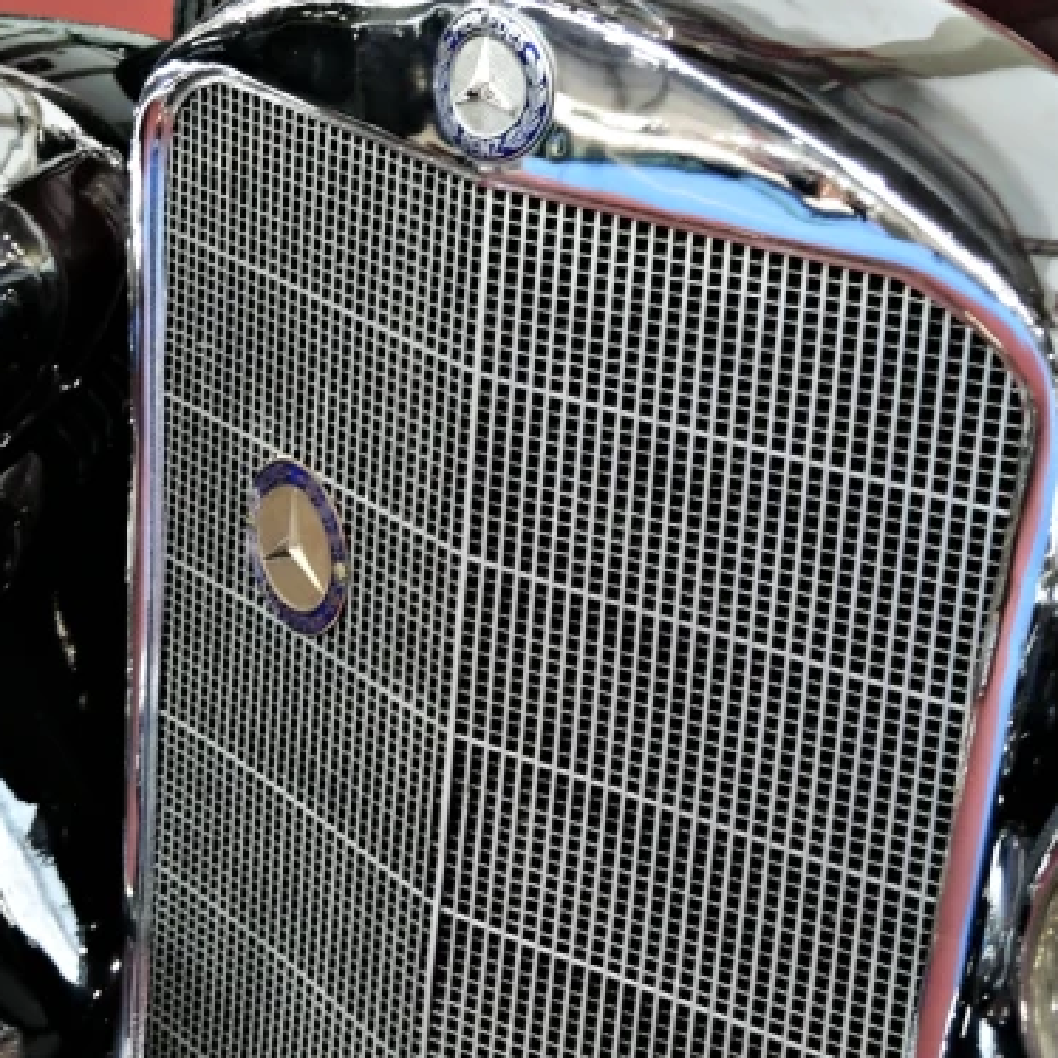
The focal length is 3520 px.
Before I go further, how long is the blue and silver mercedes logo badge @ (298, 547)? Give it in m. Answer: 0.08 m.
distance camera the blue and silver mercedes logo badge @ (298, 547)
Give it in m. Answer: 1.54 m.
